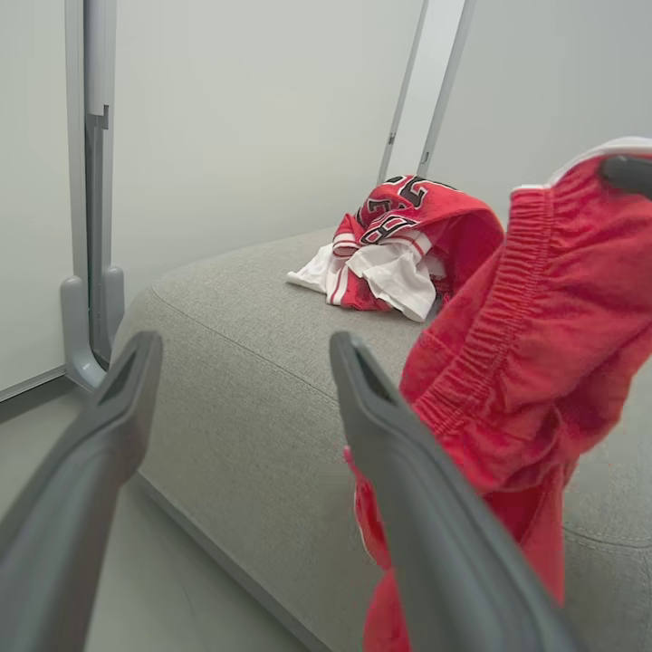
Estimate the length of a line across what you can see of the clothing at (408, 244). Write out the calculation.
Actual span ≈ 14.8 cm
Endpoints: (348, 306), (461, 192)
Apparent span = √((461 - 348)² + (306 - 192)²) = 161 px
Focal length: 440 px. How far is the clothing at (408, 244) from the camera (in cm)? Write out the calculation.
Distance from the camera = focal length × actual span / apparent span = 440 × 14.8 / 161 = 40.4 cm
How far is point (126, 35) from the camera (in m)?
0.620
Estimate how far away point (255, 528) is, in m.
0.411
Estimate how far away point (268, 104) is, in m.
0.906
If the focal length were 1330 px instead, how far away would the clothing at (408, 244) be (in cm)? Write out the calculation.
Distance from the camera = focal length × actual span / apparent span = 1330 × 14.8 / 161 = 122.3 cm
